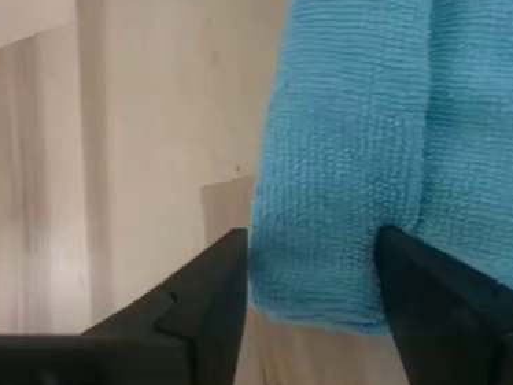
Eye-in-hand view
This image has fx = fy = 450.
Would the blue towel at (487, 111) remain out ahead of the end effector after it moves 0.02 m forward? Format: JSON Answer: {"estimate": false}
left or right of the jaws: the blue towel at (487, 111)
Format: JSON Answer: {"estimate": "right"}
